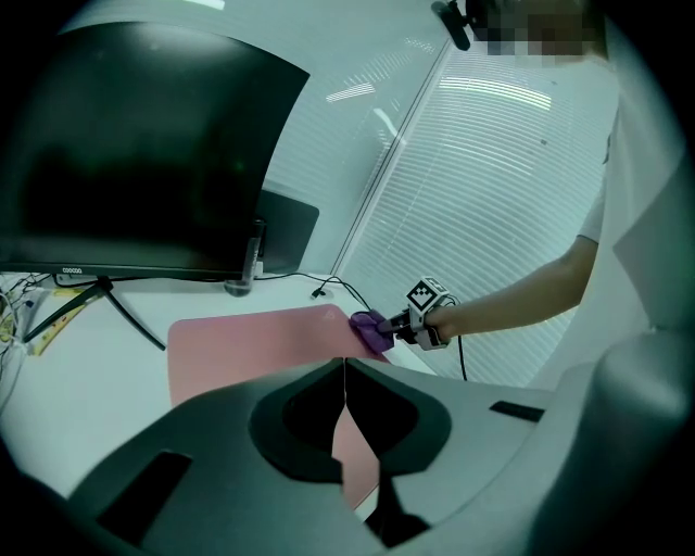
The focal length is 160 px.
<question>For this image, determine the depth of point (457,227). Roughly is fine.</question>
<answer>441 millimeters</answer>
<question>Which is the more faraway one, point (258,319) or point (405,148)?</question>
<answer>point (405,148)</answer>
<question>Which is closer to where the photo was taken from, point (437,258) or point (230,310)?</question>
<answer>point (230,310)</answer>
